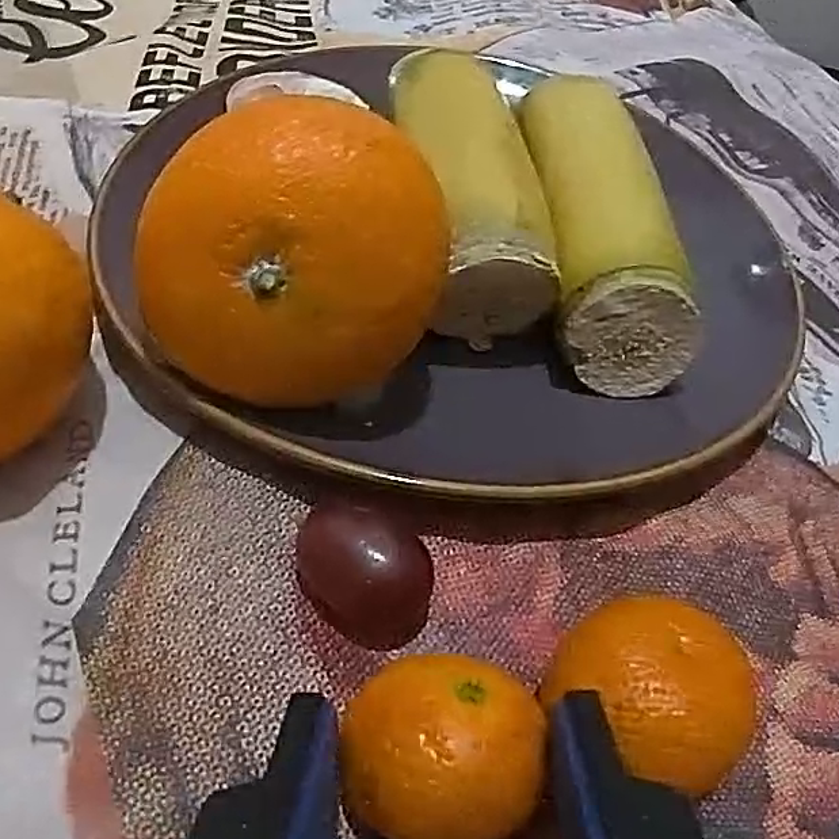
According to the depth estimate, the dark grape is 15cm from the camera.
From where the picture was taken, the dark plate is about 18cm away.
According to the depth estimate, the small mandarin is 11cm from the camera.
